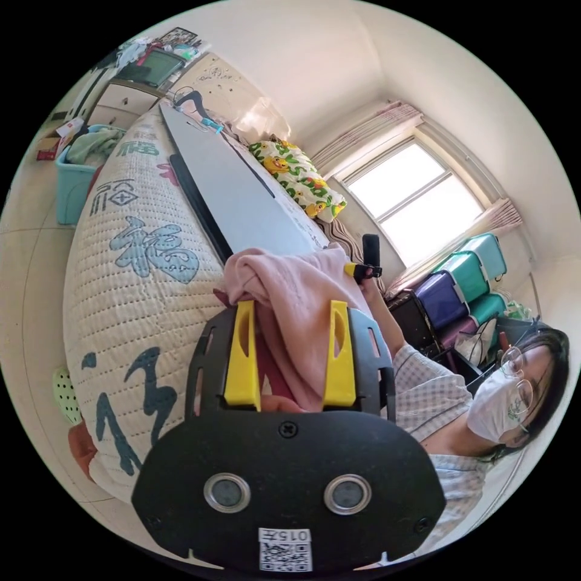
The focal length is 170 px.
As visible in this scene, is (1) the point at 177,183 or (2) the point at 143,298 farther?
(1) the point at 177,183

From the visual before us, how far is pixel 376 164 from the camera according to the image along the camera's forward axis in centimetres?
203.4

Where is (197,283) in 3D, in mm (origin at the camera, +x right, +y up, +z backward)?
(-100, 14, -162)

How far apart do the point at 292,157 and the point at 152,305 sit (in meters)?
2.054

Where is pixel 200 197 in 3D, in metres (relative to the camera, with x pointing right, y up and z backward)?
(-0.163, 0.175, -0.244)

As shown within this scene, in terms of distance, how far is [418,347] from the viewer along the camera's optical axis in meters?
1.242

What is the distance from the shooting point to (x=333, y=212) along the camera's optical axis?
1.696 metres

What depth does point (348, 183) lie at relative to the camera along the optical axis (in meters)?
2.280

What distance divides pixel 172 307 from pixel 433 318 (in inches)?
68.44

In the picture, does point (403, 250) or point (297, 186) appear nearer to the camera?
point (297, 186)

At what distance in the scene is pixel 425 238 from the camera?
1854 millimetres

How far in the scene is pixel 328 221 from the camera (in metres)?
1.767

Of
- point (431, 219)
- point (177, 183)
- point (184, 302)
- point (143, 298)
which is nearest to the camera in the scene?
point (143, 298)

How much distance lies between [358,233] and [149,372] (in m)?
2.412

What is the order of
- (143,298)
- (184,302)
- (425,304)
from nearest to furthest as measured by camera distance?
(143,298) → (184,302) → (425,304)

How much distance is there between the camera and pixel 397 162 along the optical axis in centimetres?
189.0

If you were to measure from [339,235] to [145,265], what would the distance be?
76.75 inches

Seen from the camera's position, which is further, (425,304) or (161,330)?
(425,304)

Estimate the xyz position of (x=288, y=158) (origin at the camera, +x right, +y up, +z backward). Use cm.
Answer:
(-4.7, 147.6, -145.7)

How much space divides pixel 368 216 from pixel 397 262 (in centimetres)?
73.5

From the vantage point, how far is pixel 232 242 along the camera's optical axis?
0.246 metres

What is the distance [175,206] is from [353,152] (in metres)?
2.740

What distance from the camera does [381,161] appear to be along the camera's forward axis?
1.982 m
